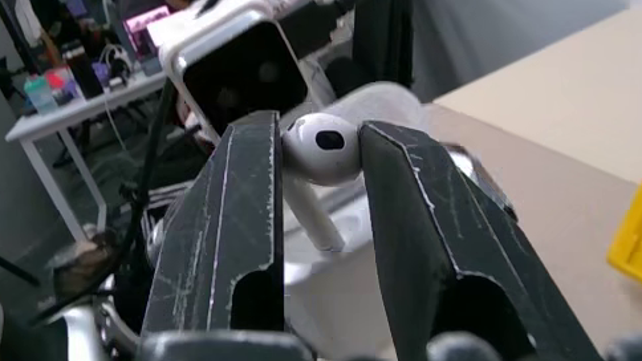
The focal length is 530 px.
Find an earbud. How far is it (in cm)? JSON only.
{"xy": [321, 150], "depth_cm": 10.1}
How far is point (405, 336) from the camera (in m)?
0.073
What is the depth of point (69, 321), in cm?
31.2
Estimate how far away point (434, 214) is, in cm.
6.7
